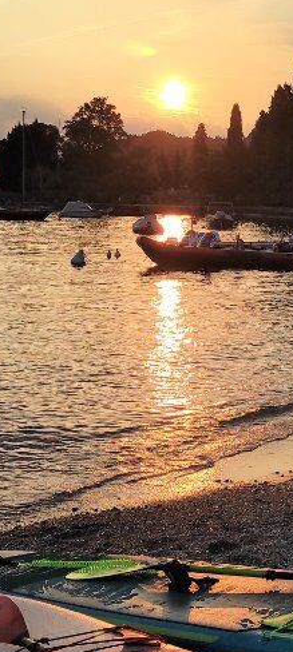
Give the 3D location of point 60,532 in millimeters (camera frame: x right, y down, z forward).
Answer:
(-893, 2161, 10050)

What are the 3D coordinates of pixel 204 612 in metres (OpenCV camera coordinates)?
(0.39, 1.93, 6.46)

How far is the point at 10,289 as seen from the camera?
44.7m

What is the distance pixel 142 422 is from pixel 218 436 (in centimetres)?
145

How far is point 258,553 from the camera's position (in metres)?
9.00

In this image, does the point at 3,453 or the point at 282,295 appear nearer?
the point at 3,453

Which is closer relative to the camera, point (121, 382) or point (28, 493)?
point (28, 493)

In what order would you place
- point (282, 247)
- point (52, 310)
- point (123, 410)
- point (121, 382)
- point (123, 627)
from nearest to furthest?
1. point (123, 627)
2. point (123, 410)
3. point (121, 382)
4. point (52, 310)
5. point (282, 247)

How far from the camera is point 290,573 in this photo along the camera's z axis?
274 inches

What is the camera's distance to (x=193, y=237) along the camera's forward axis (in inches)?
2117

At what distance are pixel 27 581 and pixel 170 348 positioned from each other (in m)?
18.1

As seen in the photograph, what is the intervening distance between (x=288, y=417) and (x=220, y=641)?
412 inches

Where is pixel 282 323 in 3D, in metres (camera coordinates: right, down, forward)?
(4.27, -0.04, 30.44)

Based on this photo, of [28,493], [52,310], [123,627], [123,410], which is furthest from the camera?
[52,310]

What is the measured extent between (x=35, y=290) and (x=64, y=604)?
3785 cm

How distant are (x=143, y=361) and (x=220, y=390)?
423 centimetres

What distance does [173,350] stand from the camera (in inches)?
966

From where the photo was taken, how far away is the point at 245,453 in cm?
1386

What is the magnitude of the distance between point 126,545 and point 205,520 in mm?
1193

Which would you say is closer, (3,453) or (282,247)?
(3,453)

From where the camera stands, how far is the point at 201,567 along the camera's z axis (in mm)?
7138

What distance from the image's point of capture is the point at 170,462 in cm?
1333

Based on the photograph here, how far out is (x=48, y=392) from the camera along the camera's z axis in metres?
18.6
